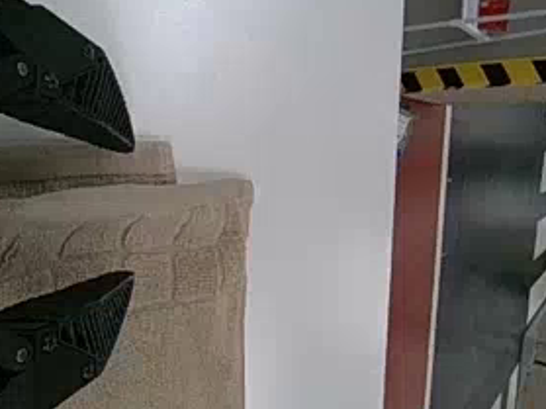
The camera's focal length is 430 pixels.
Depth of pixel x=384, y=147 from the viewer?
Answer:
~0.41 m
the depth at pixel x=462, y=212?
Answer:
~3.23 m
Depth-wise, pixel x=456, y=128 or pixel x=406, y=153: which comes first?
Answer:
Pixel x=406, y=153
Does pixel x=486, y=10 fall at a range of less than 0.7 m from the camera? Write 1 for yes and 0 for no.
Answer:
0
closer to camera: pixel x=204, y=155 or pixel x=284, y=132?
Answer:
Pixel x=204, y=155
Report the point-to-point distance between pixel x=406, y=153 and pixel x=284, y=132.
Answer:
~2.17 m
